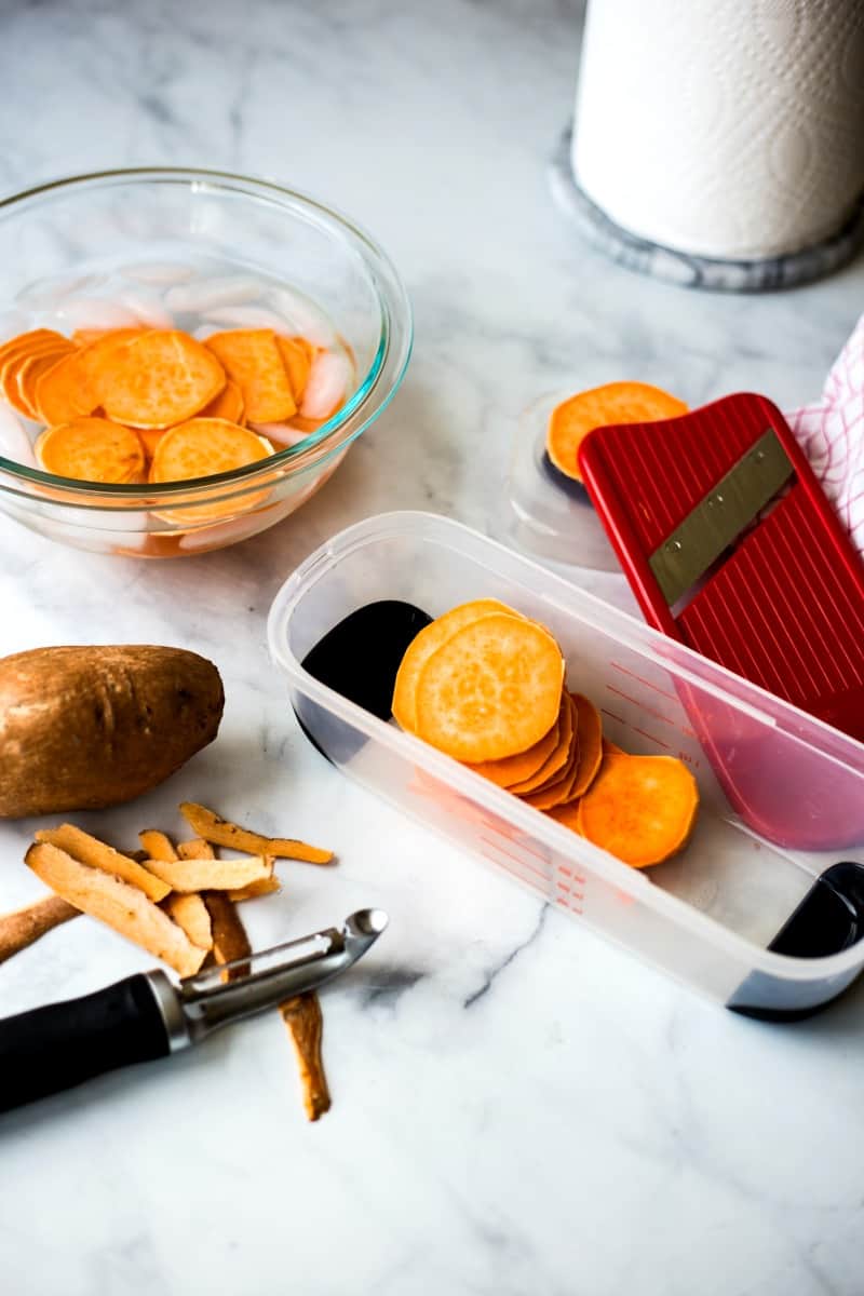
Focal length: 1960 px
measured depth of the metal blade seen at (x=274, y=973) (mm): 659
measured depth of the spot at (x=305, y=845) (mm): 711
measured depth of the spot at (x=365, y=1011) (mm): 678
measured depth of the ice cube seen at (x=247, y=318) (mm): 850
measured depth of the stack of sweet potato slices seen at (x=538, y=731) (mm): 695
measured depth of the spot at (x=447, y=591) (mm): 770
